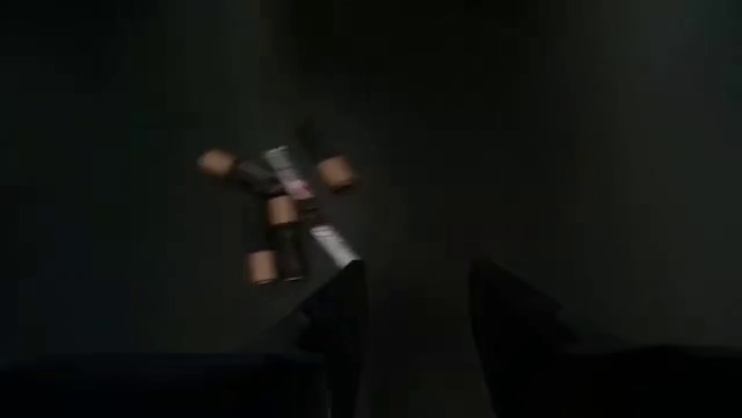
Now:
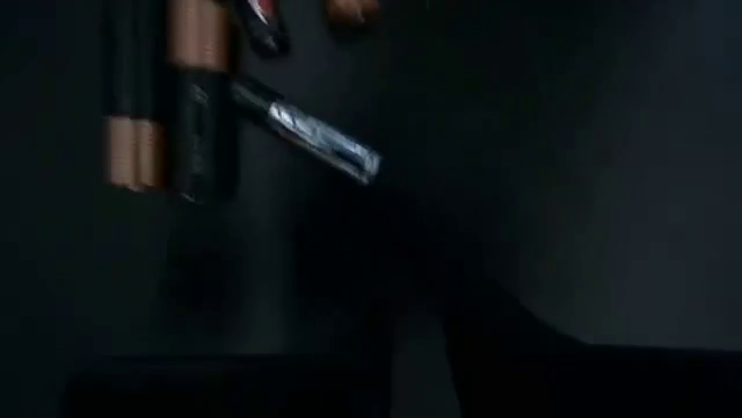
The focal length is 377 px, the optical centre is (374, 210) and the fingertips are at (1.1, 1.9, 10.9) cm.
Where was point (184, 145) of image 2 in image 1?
[285, 255]
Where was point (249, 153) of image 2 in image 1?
[312, 254]
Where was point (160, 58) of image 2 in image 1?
[266, 225]
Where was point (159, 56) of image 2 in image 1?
[266, 223]
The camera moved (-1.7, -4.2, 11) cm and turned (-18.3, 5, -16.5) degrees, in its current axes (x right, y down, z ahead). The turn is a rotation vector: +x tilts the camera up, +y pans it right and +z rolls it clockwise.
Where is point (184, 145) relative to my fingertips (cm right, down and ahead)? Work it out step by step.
Match in image 1: (285, 255)
Lens distortion: small
Corrected for the turn = (285, 255) rotated by (18.3, -5, 16.5) degrees = (255, 101)
Disparity in x = 255 - 184 = 71 px
Pixels from centre = 255 - 374 = -119 px
Depth = (focal length * move right - pixels from centre * move ahead) / disparity = (377 * (-1.7) - (-119) * 11) / 71 = (-640.9 - (-1309)) / 71 = 668.1 / 71 = 9.4 cm
Right of the camera = (x - centre x) * depth / focal length = (184 - 374) * 9.4 / 377 = -4.7 cm
Down from the camera = (y - centre y) * depth / focal length = (145 - 210) * 9.4 / 377 = -1.6 cm
From the fingertips = (right, down, depth) - fingertips = (-4.7, -1.6, 9.4) - (1.1, 1.9, 10.9) = (-5.8, -3.5, -1.5) cm
Between the fingers? no
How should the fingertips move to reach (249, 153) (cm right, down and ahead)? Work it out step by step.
Match in image 1: (312, 254)
Lens distortion: small
Corrected for the turn = (312, 254) rotated by (18.3, -5, 16.5) degrees = (283, 108)
Disparity in y = 108 - 153 = -45 px
Pixels from centre = 108 - 210 = -102 px
Depth = (focal length * move down - pixels from centre * move ahead) / disparity = (377 * (-4.2) - (-102) * 11) / (-45) = (-1583.4 - (-1122)) / (-45) = -461.4 / (-45) = 10.3 cm
Right of the camera = (x - centre x) * depth / focal length = (249 - 374) * 10.3 / 377 = -3.4 cm
Down from the camera = (y - centre y) * depth / focal length = (153 - 210) * 10.3 / 377 = -1.6 cm
From the fingertips = (right, down, depth) - fingertips = (-3.4, -1.6, 10.3) - (1.1, 1.9, 10.9) = (-4.5, -3.5, -0.6) cm
Between the fingers? no
